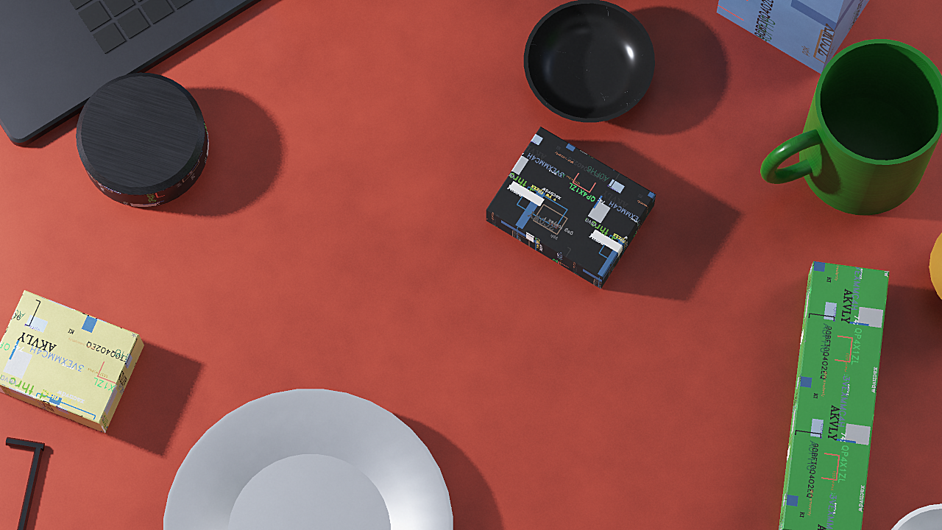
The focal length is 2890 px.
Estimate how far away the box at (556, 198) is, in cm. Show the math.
Physical span: about 9.1 cm
Edge pixels: (511, 171), (630, 242)
Apparent span = sqrt((630 - 511)^2 + (242 - 171)^2) = 139 px
Depth = focal length * physical span / apparent span = 2890 * 9.1 / 139 = 189.2 cm
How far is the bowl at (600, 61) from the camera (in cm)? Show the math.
Physical span: about 8.7 cm
Edge pixels: (524, 61), (654, 61)
Apparent span = 654 - 524 = 130 px
Depth = focal length * physical span / apparent span = 2890 * 8.7 / 130 = 193.4 cm
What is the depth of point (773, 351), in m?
1.888
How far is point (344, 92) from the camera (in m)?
1.942
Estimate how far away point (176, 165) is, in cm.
189.2
